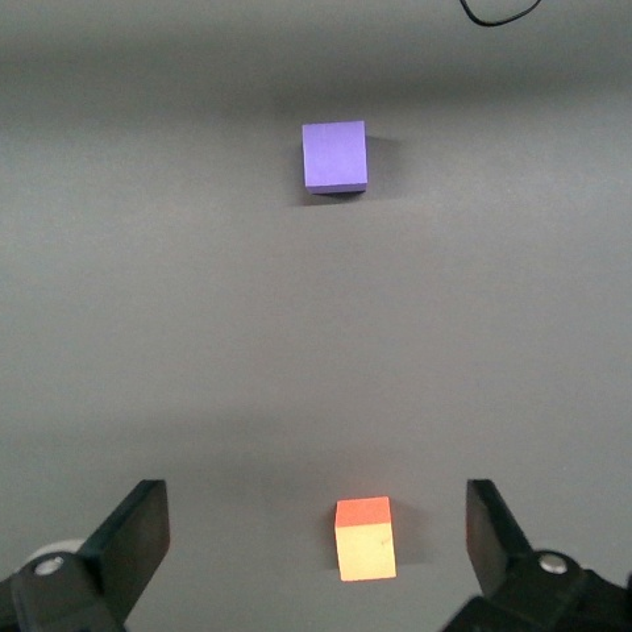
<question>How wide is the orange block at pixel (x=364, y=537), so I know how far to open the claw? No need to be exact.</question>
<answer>I'd put it at 6 centimetres.</answer>
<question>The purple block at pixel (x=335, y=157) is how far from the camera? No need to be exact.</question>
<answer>Maybe 50 centimetres.</answer>
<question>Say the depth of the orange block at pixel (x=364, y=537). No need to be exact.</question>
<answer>About 54 centimetres.</answer>
